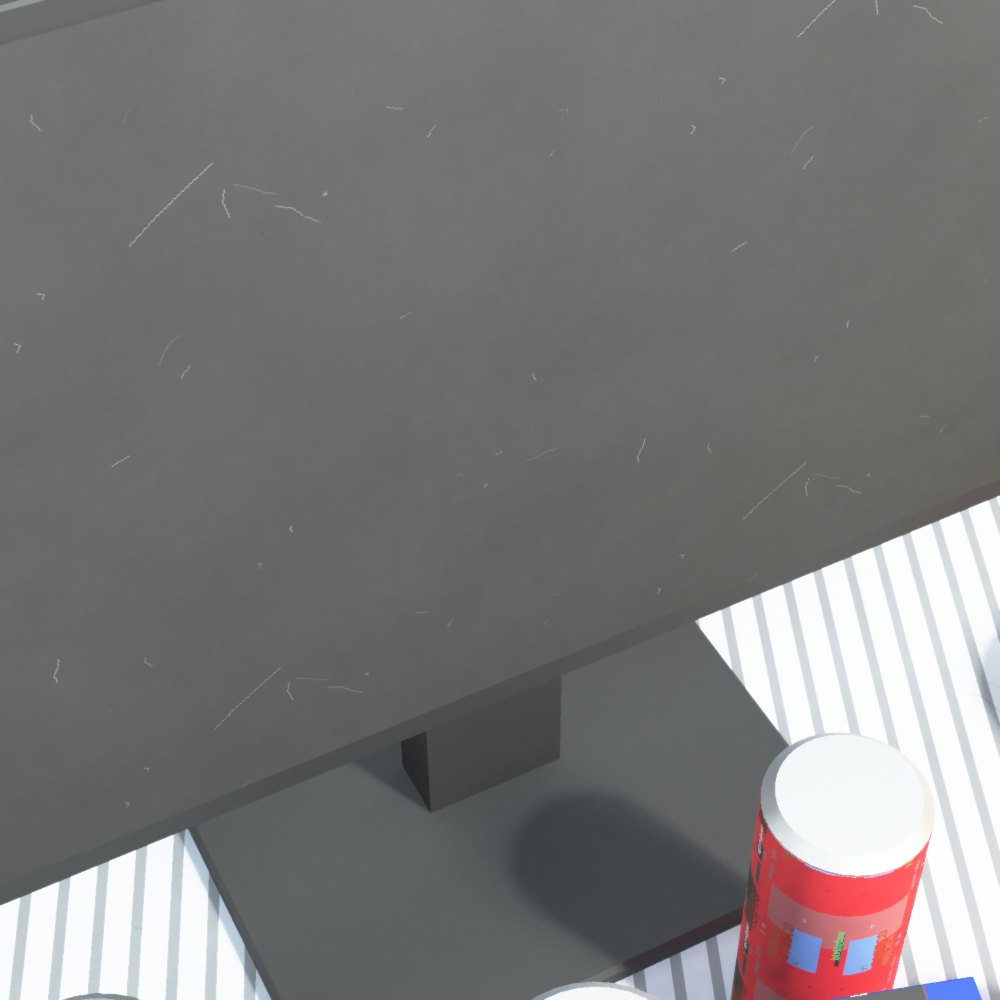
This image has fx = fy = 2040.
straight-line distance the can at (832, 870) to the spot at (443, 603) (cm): 15.3
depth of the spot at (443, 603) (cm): 67.0
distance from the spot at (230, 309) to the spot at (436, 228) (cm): 6.1
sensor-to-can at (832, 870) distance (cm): 60.7
